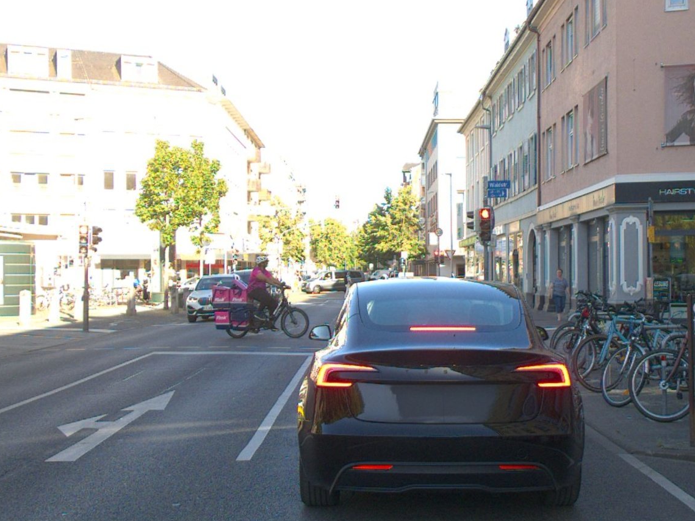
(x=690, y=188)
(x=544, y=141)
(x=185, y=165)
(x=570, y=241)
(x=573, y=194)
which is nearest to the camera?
(x=690, y=188)

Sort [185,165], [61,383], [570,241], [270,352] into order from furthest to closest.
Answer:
[185,165]
[570,241]
[270,352]
[61,383]

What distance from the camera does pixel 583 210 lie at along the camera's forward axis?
31194 millimetres

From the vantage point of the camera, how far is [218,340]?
23.2 metres

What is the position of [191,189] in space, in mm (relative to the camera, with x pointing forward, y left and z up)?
(44823, 6994, 3057)

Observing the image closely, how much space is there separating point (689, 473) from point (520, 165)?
1506 inches

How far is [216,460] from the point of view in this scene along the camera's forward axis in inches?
319

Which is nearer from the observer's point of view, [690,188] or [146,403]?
[146,403]

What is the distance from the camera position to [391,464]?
5.65 m

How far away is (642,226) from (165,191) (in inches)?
942

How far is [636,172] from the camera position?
26846 mm

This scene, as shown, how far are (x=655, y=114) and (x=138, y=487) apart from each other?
22.6m

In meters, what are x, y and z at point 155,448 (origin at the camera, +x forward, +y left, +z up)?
(8.69, 1.67, -1.56)

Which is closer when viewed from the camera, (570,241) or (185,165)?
(570,241)

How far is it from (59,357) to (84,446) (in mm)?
11654

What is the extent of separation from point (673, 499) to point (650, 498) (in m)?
0.15

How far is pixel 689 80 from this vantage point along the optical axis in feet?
86.4

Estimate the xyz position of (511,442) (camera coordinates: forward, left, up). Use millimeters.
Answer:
(5627, -948, -1002)

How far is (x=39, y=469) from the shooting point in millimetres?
7907

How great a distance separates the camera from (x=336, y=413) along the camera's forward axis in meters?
5.87

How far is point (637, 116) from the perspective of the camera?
26.9 metres

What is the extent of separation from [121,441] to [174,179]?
3729cm

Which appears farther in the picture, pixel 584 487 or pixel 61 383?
pixel 61 383
